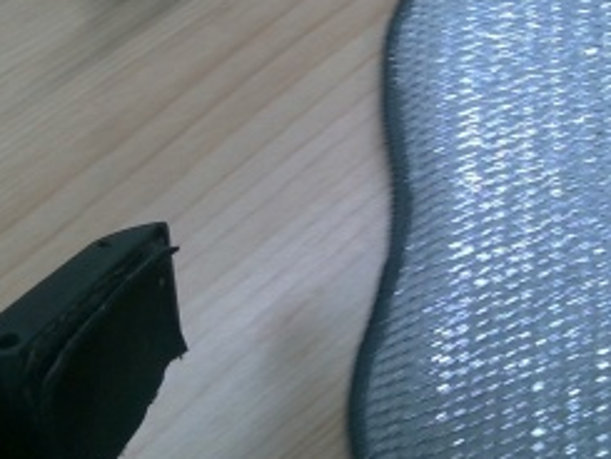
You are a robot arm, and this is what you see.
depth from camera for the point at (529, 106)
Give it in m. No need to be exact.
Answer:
0.15 metres
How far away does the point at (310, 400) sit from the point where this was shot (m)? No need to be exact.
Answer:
0.15 metres
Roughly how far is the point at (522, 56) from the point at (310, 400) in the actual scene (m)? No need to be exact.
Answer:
0.12 metres
